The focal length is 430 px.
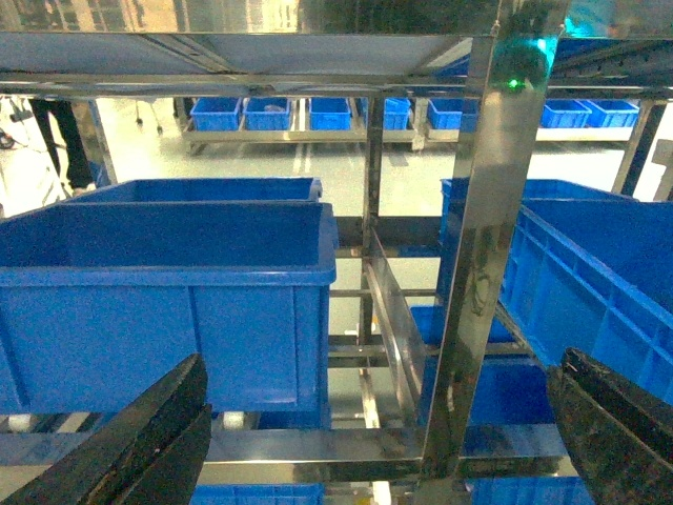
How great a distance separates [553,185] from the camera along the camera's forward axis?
106.9 centimetres

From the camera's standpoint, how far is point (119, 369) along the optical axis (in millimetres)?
453

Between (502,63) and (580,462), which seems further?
(502,63)

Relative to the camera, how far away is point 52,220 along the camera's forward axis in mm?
691

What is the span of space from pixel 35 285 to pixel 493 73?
418mm

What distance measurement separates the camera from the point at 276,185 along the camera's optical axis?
97.3cm

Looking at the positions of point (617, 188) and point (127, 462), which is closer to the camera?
point (127, 462)

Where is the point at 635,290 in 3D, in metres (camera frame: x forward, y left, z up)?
(0.367, -0.250, -0.023)

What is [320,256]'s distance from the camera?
0.439 meters

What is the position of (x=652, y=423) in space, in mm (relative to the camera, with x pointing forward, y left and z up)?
(73, -52, -27)

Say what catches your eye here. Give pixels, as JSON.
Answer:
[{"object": "shelf post", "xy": [484, 264]}]

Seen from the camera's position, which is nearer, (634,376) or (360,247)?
(634,376)

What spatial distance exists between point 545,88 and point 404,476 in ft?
1.224

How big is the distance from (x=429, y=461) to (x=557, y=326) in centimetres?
22.3

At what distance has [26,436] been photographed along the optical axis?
17.90 inches

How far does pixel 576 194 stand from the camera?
101.1cm

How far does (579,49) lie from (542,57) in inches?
9.71

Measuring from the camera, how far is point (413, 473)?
1.419 ft
